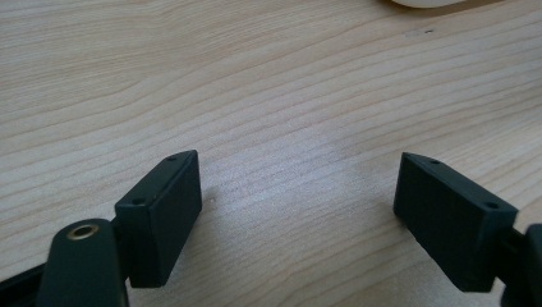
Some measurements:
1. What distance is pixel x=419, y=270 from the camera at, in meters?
0.096 m
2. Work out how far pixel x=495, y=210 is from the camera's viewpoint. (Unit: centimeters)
6.0 cm
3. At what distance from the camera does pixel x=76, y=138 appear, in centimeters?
12.0 cm
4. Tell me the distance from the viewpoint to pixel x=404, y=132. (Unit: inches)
4.8 in
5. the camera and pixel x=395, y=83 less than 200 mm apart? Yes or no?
yes
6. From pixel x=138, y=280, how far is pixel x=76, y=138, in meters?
0.086 m
